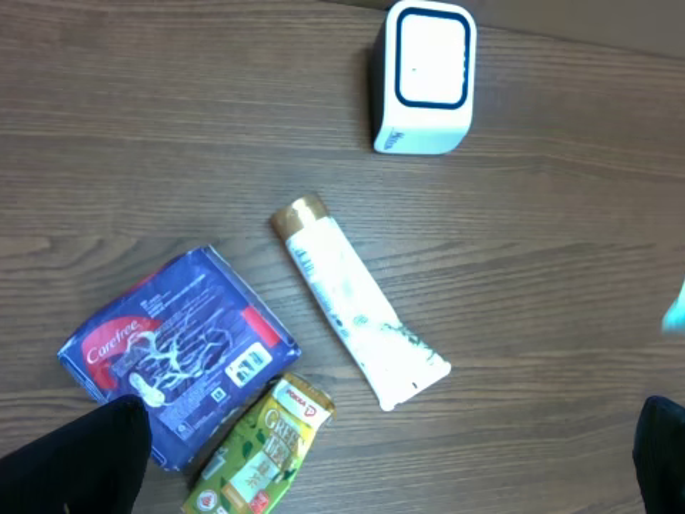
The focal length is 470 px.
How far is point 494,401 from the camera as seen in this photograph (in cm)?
46.4

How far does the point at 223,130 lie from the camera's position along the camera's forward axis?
1.471 feet

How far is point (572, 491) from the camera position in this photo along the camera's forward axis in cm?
46.7

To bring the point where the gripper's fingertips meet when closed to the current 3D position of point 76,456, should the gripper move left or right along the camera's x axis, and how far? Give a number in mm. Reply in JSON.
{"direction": "left", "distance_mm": 49}

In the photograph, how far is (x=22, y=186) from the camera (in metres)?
0.409

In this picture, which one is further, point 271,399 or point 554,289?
point 554,289

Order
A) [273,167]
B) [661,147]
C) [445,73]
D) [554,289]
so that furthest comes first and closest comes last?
[661,147]
[554,289]
[273,167]
[445,73]

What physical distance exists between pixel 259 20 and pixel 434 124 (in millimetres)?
208

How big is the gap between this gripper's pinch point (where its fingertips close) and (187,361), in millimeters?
294

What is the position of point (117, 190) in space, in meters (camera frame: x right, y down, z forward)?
(-0.195, -0.058, 0.423)

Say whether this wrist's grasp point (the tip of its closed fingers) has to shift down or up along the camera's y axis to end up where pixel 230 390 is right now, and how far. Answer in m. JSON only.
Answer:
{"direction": "down", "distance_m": 0.068}

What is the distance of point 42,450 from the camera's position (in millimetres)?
73

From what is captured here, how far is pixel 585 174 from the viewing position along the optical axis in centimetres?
52.7

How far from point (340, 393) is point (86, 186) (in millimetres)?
288

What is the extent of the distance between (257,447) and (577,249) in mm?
397

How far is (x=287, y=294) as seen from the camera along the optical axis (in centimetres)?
43.8

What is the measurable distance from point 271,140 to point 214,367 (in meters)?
0.220

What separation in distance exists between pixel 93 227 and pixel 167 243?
0.060m

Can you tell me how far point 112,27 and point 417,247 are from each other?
13.83 inches

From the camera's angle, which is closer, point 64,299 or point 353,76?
point 64,299

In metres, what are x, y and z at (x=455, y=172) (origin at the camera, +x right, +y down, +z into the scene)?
(0.123, -0.092, 0.492)

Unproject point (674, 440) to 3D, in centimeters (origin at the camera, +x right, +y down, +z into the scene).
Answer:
(5.9, 3.2, 7.6)

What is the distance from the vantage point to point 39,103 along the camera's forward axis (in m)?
0.421

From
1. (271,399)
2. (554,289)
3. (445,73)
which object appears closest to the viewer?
(271,399)

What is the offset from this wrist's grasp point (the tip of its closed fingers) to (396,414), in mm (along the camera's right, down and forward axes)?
(44, 118, 348)

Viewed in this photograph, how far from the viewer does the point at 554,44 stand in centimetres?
54.4
